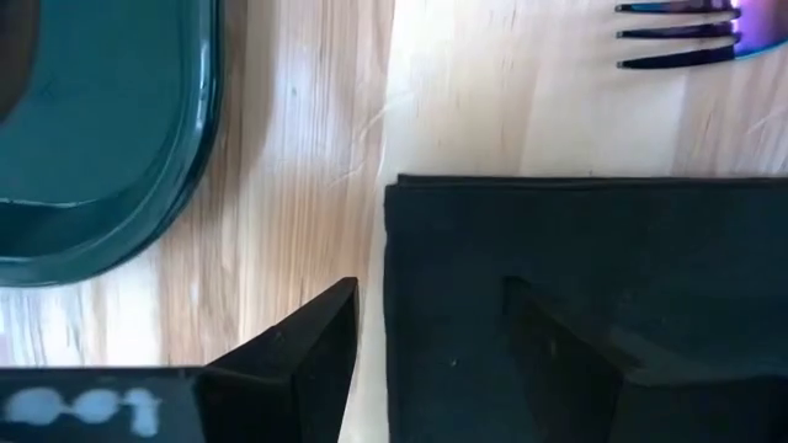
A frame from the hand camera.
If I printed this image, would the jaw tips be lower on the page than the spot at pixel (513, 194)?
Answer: Yep.
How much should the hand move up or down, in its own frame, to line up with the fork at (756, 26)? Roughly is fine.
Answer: Move the gripper 0.07 m up.
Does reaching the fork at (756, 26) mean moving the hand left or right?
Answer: Going by the photo, right.
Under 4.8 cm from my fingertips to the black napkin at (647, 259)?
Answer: nope
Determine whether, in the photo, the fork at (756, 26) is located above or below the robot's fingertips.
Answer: In the photo, the fork at (756, 26) is above the robot's fingertips.
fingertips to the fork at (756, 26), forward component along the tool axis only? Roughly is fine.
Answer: About 0.03 m, forward only.
